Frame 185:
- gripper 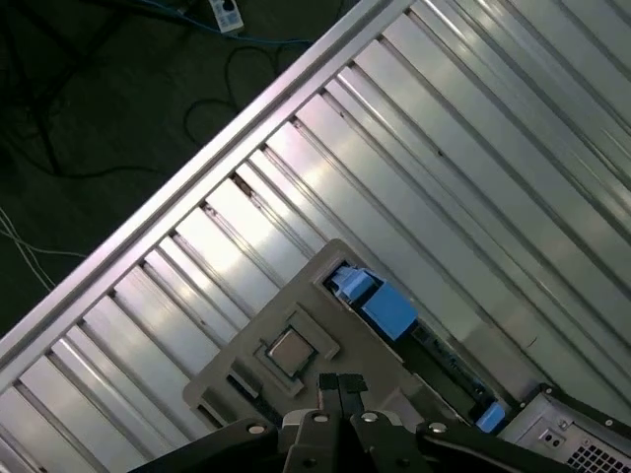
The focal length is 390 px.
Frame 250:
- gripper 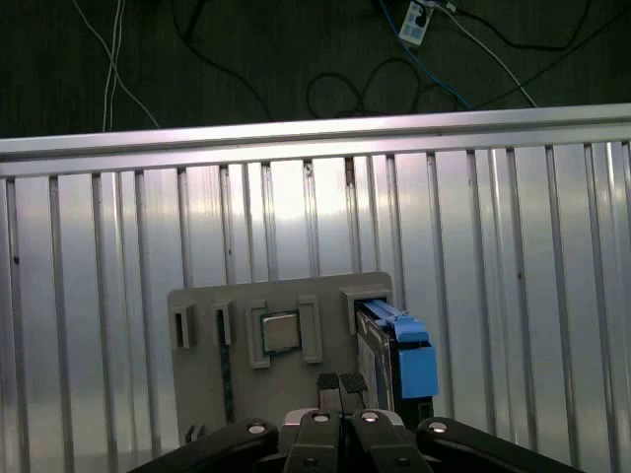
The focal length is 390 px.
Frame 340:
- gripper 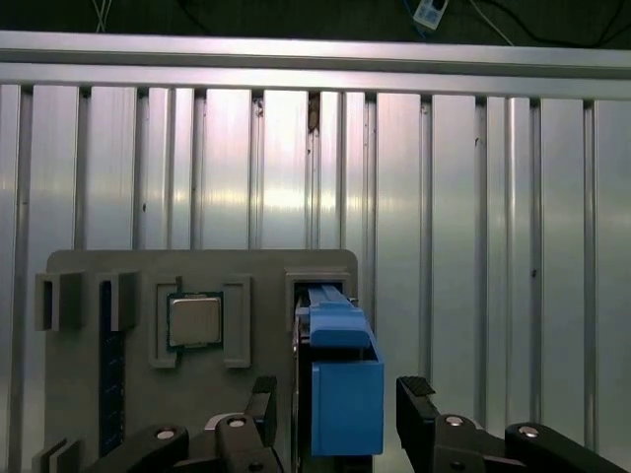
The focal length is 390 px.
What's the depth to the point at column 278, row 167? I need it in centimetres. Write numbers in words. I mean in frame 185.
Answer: thirty-eight centimetres
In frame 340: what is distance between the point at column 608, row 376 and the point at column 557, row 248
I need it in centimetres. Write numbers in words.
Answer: ten centimetres
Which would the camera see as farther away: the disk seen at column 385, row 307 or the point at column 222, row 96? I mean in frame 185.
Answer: the point at column 222, row 96
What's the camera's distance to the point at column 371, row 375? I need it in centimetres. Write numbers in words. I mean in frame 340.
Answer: eleven centimetres
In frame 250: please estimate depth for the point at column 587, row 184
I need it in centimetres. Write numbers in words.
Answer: thirty-nine centimetres
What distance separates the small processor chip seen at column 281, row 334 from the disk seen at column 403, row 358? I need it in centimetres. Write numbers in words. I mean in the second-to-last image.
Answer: sixteen centimetres
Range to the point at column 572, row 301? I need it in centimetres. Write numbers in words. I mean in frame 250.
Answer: thirty-eight centimetres
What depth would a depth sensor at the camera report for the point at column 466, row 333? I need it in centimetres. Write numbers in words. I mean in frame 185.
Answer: thirty-eight centimetres
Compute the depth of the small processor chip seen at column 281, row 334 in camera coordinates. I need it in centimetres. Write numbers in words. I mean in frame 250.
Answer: thirty-five centimetres
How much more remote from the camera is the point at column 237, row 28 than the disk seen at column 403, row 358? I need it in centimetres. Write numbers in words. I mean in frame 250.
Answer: one hundred centimetres
